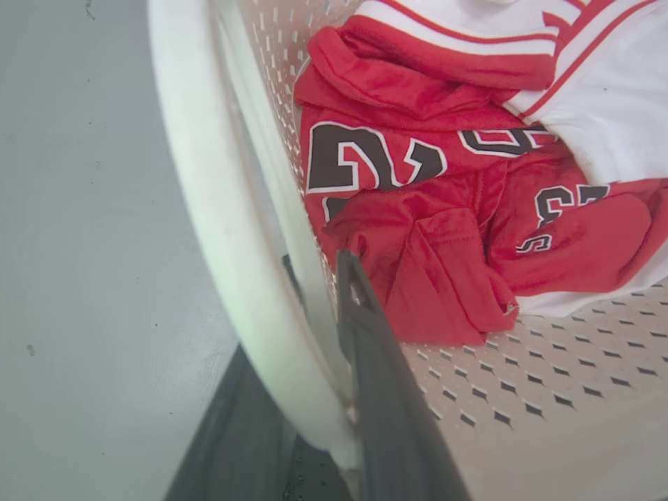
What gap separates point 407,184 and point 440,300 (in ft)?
0.243

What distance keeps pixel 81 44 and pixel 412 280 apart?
1.483 ft

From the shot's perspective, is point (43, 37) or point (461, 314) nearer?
point (461, 314)

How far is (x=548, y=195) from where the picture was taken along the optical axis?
0.640 ft

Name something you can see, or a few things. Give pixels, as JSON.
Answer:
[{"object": "white side handle", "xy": [211, 209]}]

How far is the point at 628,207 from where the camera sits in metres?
0.192

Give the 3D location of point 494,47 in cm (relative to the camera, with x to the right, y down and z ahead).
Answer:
(8.8, -11.2, 18.3)

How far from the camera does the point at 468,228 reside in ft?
0.683

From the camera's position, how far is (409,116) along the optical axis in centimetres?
20.3

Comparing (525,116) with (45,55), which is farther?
(45,55)

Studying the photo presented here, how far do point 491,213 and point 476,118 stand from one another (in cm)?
5.8

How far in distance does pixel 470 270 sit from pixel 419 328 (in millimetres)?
47

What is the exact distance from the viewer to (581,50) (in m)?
0.185

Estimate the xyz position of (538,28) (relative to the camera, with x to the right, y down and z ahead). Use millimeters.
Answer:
(114, -124, 184)

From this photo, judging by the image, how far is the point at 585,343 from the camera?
0.599 ft

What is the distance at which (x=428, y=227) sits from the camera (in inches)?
8.49

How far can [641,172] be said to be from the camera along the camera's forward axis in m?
0.184
